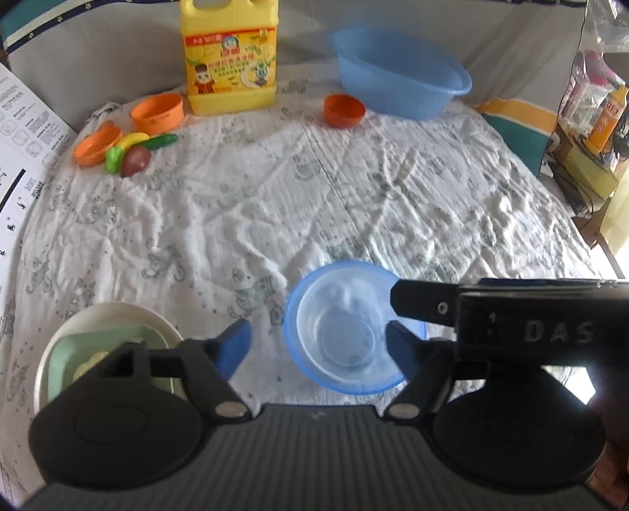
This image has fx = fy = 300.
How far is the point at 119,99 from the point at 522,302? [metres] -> 0.720 m
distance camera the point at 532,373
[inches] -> 2.5 in
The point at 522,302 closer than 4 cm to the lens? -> no
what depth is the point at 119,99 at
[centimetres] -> 47.0 cm
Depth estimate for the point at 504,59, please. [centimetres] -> 49.0 cm
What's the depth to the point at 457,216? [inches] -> 13.2 in
